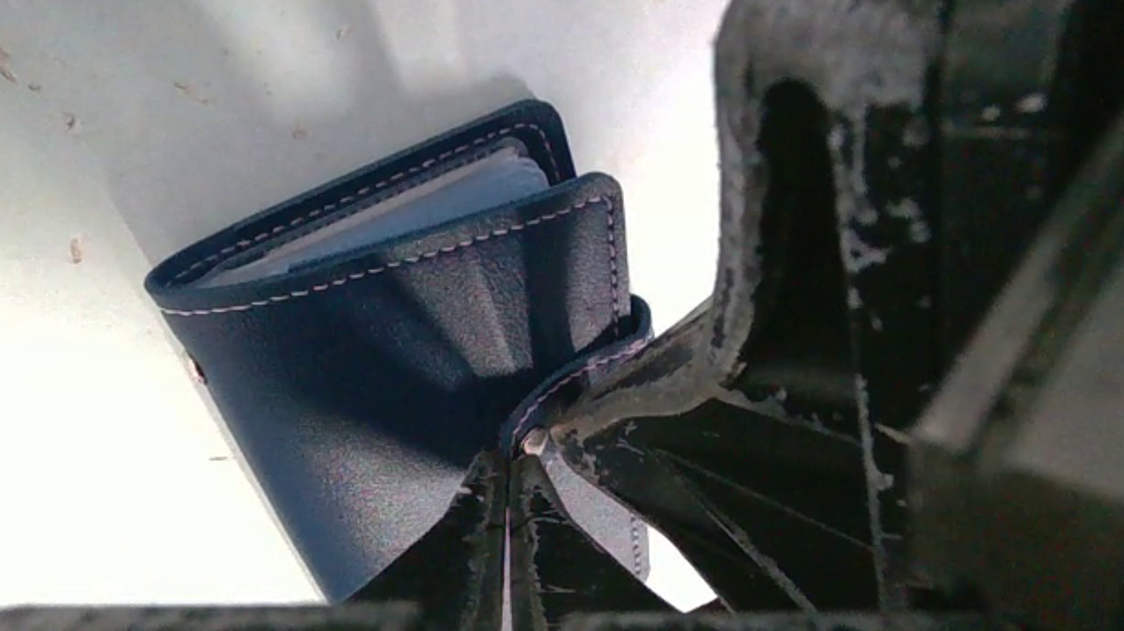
the card holder width across	7.7 cm.
